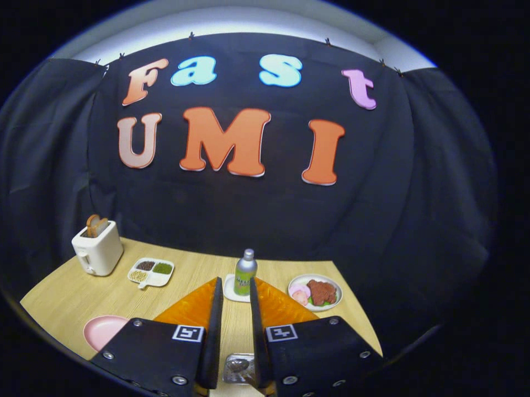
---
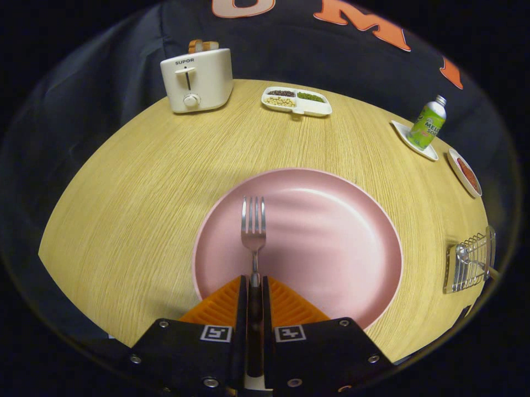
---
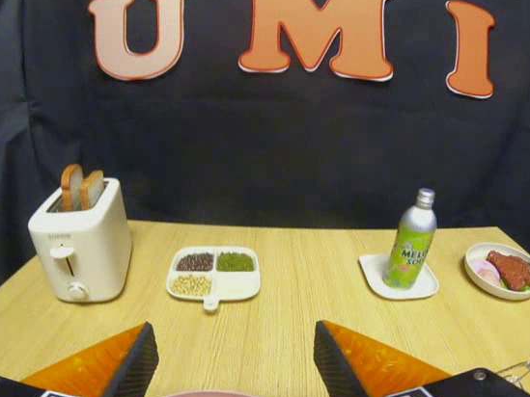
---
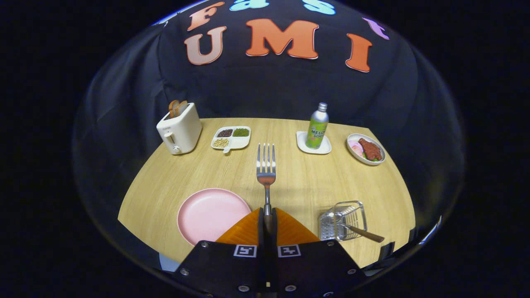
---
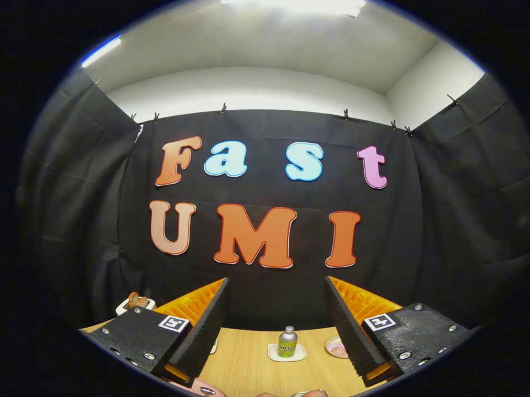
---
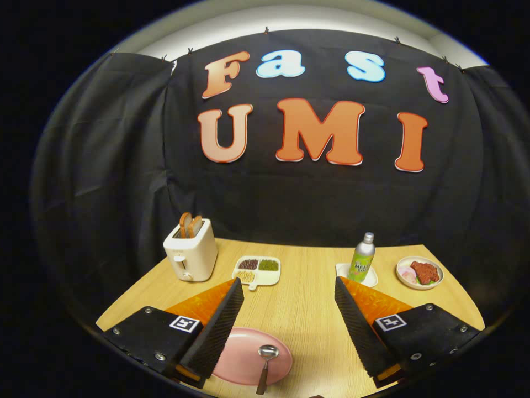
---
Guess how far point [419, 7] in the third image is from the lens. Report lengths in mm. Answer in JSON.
{"answer_mm": 539}
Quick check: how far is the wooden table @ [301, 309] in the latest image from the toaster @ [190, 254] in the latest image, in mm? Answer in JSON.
{"answer_mm": 362}
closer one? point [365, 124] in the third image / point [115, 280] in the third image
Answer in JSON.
{"answer": "point [115, 280] in the third image"}
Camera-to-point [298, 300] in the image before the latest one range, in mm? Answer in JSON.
{"answer_mm": 693}
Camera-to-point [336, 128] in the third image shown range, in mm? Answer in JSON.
{"answer_mm": 709}
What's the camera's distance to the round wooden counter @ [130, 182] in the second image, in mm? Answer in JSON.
{"answer_mm": 224}
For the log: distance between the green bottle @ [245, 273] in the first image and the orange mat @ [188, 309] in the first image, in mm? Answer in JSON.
{"answer_mm": 407}
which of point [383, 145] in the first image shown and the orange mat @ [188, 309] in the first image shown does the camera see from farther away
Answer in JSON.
{"answer": "point [383, 145] in the first image shown"}
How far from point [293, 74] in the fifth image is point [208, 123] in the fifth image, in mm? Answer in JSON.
{"answer_mm": 1393}
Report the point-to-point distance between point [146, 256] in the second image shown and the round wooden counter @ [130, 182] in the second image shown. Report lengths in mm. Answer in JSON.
{"answer_mm": 144}
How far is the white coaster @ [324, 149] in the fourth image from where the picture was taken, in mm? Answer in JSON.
{"answer_mm": 496}
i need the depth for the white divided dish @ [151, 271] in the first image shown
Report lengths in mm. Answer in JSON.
{"answer_mm": 501}
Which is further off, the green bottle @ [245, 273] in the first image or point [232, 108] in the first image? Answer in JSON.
{"answer": "point [232, 108] in the first image"}
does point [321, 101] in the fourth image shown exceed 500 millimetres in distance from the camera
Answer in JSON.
{"answer": true}
